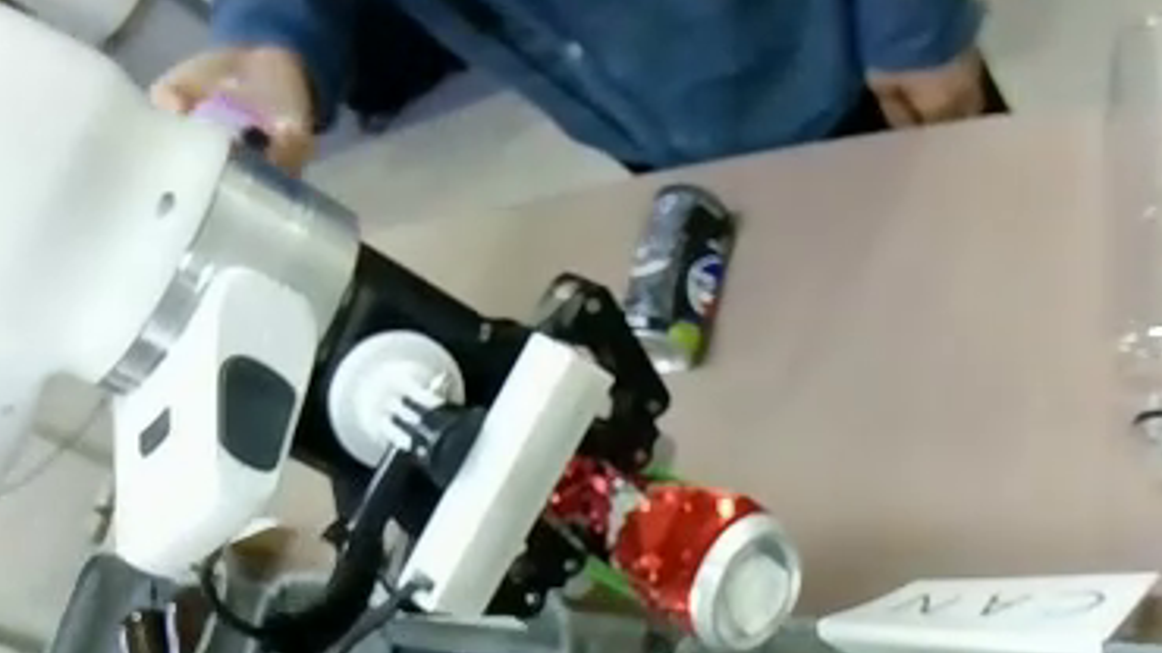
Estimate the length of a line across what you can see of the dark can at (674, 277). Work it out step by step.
Actual size ≈ 5.6 cm
Edges: (633, 268), (719, 288)
Apparent size = √((719 − 633)² + (288 − 268)²) = 88 px
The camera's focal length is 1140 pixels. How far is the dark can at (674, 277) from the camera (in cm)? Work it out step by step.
Depth = focal length × actual size / apparent size = 1140 × 5.6 / 88 = 72.5 cm
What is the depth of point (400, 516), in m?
0.318
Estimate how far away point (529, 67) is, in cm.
79.6
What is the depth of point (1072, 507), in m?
0.508
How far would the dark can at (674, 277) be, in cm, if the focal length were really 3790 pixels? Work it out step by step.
Depth = focal length × actual size / apparent size = 3790 × 5.6 / 88 = 241.2 cm
